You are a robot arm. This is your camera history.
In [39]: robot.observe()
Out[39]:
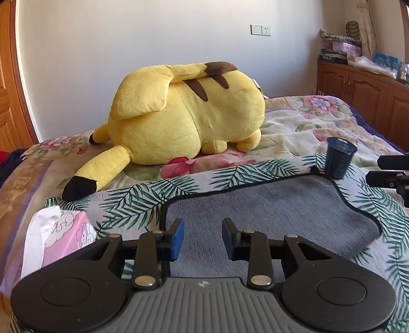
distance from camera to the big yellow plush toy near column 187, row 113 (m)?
Depth: 0.418 meters.

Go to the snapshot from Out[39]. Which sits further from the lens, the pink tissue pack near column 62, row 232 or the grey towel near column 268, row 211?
The grey towel is more distant.

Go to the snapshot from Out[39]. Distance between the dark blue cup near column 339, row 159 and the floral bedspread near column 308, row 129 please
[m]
About 0.303 meters.

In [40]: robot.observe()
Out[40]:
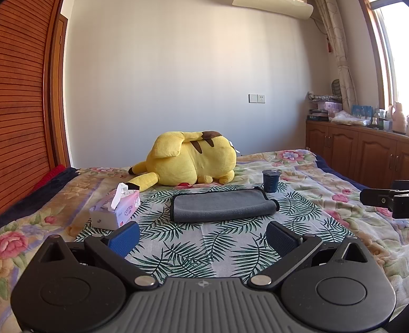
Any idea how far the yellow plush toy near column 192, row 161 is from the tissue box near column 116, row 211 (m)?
roughly 0.421 meters

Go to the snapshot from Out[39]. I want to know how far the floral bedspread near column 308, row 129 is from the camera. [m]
About 0.573 meters.

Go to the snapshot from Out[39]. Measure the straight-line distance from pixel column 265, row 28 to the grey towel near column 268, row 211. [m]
That's roughly 1.515 meters.

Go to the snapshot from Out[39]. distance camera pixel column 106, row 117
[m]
Somewhere near 1.343 meters.

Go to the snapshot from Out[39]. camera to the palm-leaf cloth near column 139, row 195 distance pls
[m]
Approximately 0.325 meters.

